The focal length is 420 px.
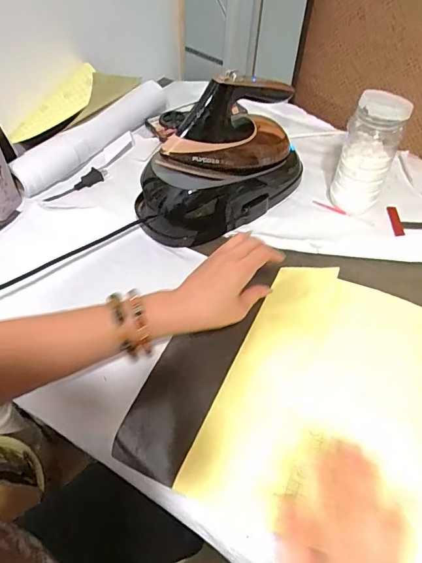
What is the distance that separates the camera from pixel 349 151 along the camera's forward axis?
0.651 m

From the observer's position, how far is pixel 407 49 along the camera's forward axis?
73.4 cm

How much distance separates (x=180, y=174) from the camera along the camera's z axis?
0.607m

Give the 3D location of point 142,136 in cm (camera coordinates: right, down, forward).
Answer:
(-14.2, -30.3, 88.3)

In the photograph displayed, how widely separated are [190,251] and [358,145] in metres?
0.293

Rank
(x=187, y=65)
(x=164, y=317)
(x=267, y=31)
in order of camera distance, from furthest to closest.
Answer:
(x=187, y=65), (x=267, y=31), (x=164, y=317)

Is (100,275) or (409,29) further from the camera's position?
(409,29)

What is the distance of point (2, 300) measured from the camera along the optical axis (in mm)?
599

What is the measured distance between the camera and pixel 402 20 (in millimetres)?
709

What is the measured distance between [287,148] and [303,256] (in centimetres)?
19.1

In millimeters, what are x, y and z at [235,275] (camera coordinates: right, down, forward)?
(27, -7, 470)

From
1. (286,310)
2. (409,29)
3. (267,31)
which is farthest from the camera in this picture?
(267,31)

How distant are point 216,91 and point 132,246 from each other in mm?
257

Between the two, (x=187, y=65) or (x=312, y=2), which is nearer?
(x=312, y=2)

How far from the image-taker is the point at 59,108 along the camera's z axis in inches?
30.69

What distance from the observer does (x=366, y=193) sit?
2.175ft

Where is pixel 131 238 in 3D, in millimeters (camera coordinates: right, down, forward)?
(-125, -69, 669)

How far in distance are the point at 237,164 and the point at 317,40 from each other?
1.198 ft

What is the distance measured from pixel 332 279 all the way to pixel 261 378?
176 mm

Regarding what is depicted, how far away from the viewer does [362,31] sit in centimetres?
74.8

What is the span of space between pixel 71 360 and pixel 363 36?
0.736 metres

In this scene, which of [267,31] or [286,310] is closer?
[286,310]

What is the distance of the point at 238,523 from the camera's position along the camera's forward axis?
415 mm
